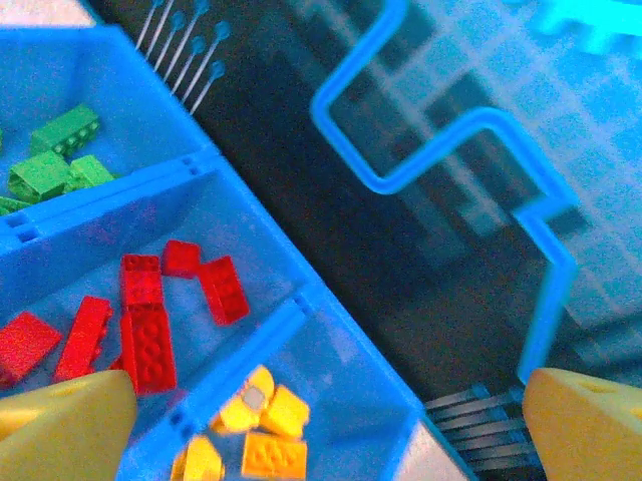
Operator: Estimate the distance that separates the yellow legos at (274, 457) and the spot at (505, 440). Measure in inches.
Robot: 12.4 in or so.
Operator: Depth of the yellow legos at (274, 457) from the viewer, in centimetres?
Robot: Its depth is about 34.7 cm.
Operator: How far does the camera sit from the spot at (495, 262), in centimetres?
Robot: It's about 39.9 cm away.
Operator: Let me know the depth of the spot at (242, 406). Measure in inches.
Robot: Roughly 13.5 in.
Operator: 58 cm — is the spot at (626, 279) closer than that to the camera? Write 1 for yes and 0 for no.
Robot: 1
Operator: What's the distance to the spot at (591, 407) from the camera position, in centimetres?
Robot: Close to 7.1 cm.
